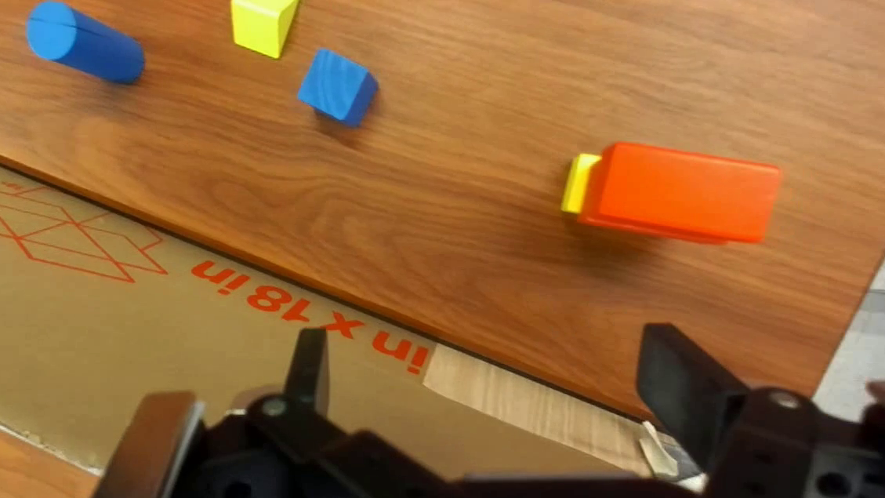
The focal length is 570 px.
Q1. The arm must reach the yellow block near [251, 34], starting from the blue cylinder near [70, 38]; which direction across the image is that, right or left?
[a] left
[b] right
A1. b

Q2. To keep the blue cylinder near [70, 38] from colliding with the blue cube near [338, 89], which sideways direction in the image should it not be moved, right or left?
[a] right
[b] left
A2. a

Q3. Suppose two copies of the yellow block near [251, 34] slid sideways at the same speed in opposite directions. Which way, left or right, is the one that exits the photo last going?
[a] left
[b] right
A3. b

